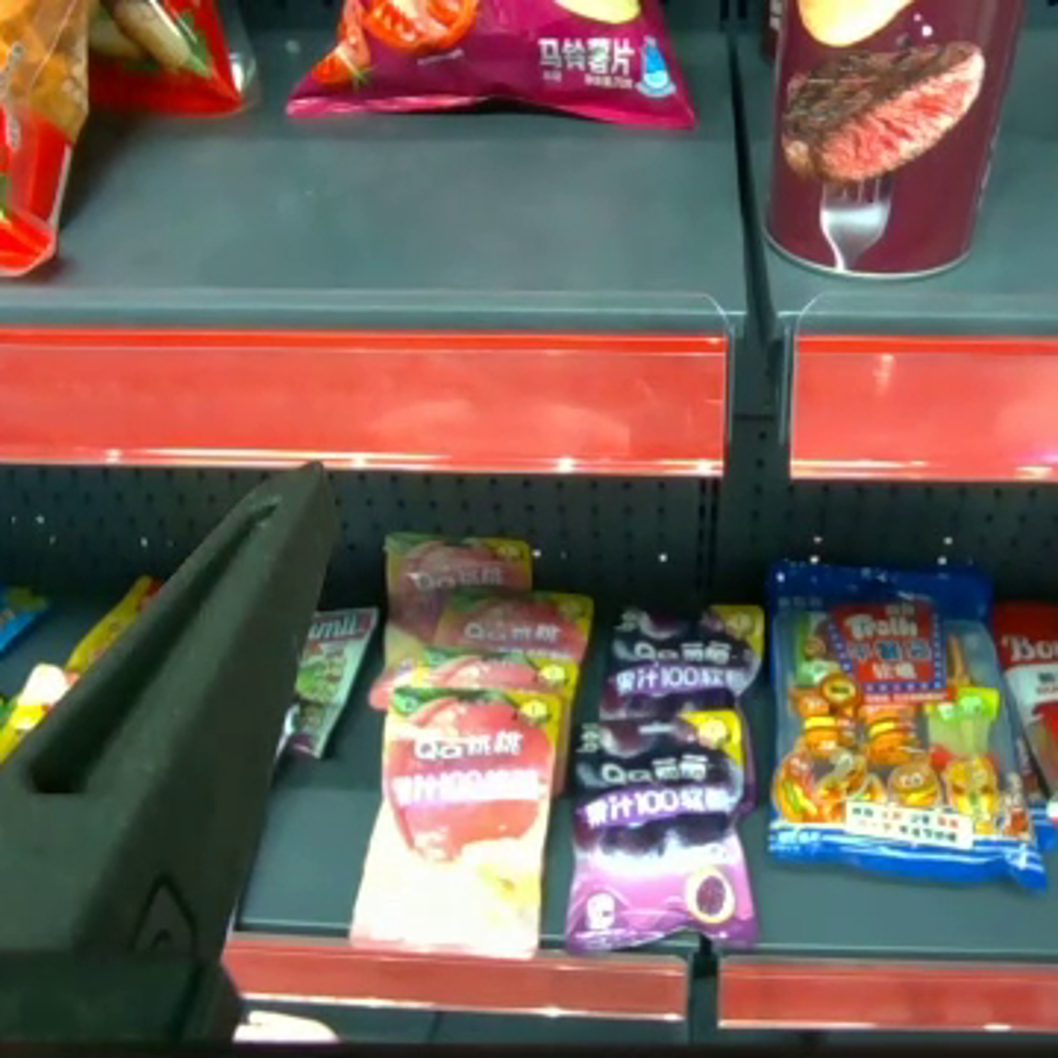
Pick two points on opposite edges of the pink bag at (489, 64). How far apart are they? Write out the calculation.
Actual size ≈ 14.8 cm
Opposite edges: (315, 64), (677, 64)
Size in pixels = 677 - 315 = 362 px
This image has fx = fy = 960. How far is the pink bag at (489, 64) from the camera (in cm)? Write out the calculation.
Distance = focal length * actual size / size in pixels = 960 * 14.8 / 362 = 39.2 cm
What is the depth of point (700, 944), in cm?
55.0
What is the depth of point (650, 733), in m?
0.64
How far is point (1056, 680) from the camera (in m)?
0.66
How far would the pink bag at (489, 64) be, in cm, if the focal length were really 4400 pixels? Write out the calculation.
Distance = focal length * actual size / size in pixels = 4400 * 14.8 / 362 = 179.9 cm
